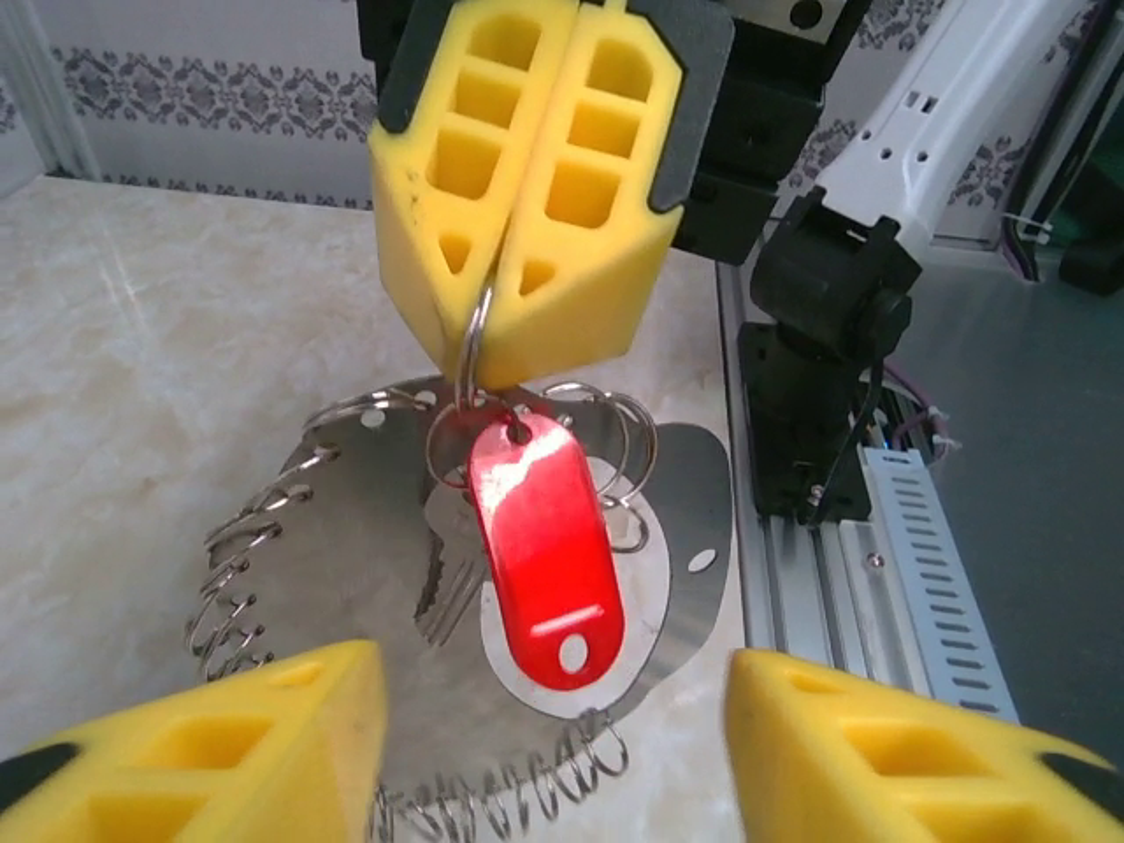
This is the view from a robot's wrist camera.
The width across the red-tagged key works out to 2.0 cm.
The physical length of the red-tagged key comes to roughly 4.4 cm.
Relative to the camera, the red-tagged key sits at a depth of 11.5 cm.
